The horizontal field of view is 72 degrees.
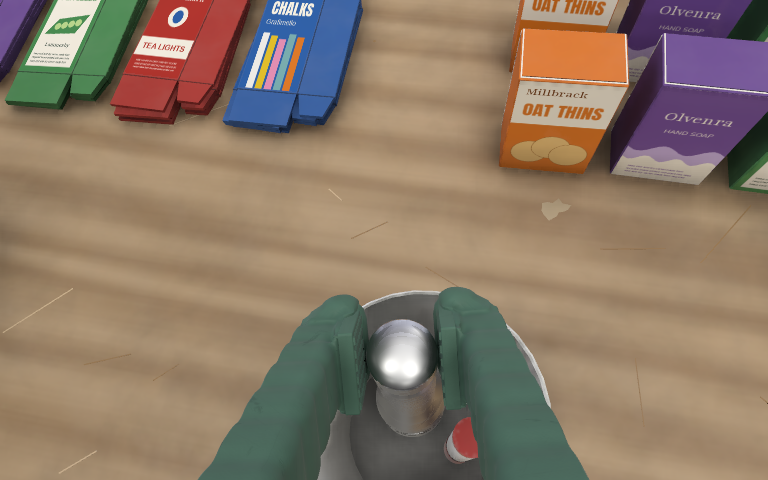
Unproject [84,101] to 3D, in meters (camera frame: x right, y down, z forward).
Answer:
(-0.292, -0.135, 0.513)

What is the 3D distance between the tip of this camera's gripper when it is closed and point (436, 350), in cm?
1.9

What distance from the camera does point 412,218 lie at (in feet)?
1.426

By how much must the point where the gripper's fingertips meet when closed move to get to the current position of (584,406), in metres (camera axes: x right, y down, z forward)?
(0.132, 0.072, 0.136)

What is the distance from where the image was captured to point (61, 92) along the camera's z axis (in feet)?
1.637

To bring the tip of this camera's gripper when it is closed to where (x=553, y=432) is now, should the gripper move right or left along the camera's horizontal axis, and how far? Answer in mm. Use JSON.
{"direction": "right", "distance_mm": 31}

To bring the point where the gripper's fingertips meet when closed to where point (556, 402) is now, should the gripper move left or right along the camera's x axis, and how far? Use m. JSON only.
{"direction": "right", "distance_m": 0.113}

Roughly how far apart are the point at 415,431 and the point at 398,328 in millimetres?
129

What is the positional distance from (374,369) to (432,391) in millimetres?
60

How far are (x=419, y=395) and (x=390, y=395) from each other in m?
0.013

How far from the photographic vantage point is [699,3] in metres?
0.389

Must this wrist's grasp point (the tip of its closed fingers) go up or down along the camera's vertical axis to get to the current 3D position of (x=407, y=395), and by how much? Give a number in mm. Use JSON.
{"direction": "down", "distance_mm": 22}

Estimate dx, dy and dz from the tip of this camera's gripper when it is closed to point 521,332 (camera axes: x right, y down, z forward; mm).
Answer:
(94, 25, 160)

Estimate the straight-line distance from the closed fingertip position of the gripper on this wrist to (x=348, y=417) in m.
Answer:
0.159

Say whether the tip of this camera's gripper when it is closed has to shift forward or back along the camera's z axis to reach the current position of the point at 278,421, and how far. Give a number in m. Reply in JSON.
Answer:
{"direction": "back", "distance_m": 0.094}

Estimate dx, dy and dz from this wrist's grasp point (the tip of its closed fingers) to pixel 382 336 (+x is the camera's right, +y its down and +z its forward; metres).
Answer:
(-0.008, -0.004, -0.012)

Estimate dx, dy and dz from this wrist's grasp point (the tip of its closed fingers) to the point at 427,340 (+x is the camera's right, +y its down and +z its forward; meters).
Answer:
(0.010, -0.002, -0.013)

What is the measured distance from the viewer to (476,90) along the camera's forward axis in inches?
18.99

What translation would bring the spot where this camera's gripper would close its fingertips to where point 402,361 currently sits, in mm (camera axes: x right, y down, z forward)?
(0, 5, -17)

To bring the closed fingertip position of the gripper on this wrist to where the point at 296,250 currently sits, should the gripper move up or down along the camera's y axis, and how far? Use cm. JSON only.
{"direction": "up", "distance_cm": 3.5}
